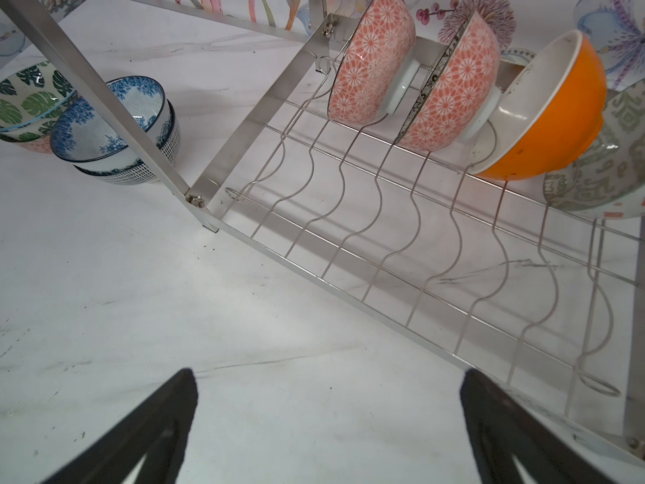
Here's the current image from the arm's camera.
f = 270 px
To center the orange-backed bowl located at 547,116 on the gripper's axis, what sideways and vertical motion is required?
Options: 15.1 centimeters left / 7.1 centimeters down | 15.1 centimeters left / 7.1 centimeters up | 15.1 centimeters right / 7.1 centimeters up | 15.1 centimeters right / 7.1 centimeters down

15.1 centimeters right / 7.1 centimeters up

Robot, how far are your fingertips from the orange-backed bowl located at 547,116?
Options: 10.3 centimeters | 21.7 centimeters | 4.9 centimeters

21.7 centimeters

